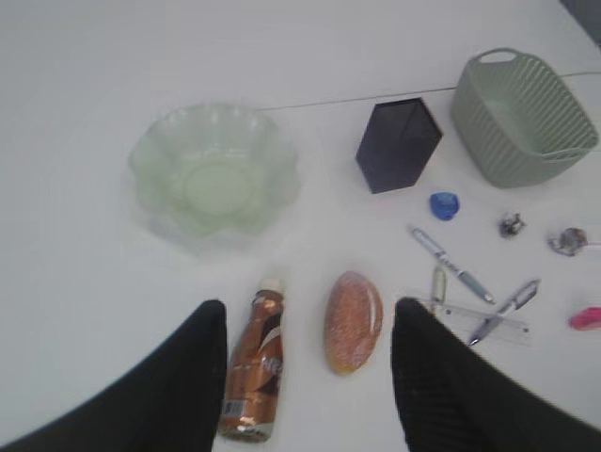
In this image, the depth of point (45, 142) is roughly 638 mm.
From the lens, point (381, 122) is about 605 mm away.
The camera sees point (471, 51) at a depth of 877 mm.
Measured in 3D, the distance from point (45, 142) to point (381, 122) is 457 mm.
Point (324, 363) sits 537 mm from the camera.
